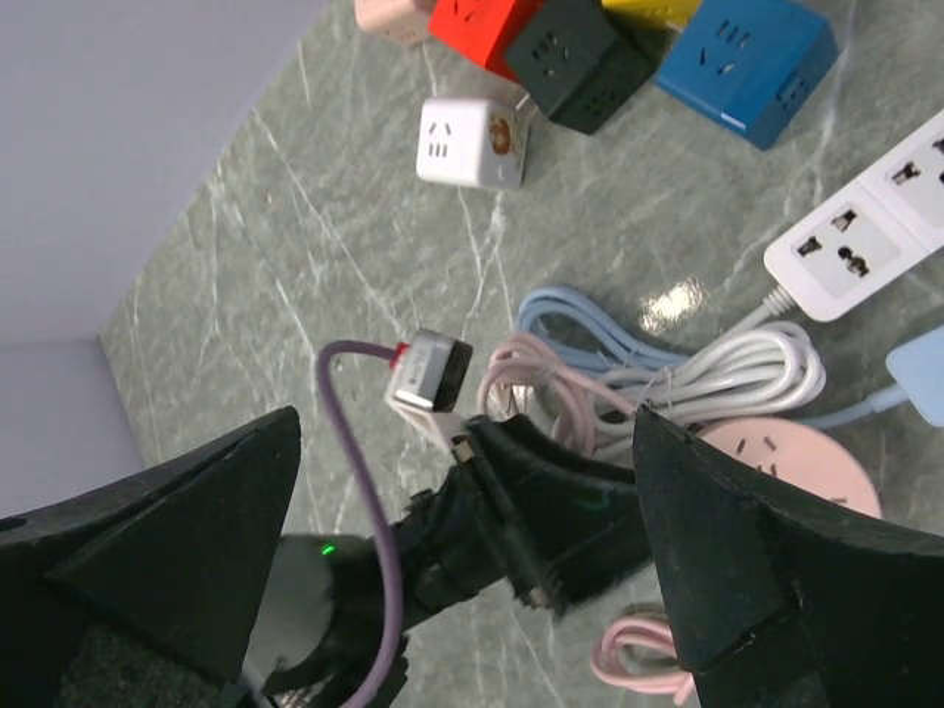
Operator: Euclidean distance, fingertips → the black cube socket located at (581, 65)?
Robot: ~10.4 in.
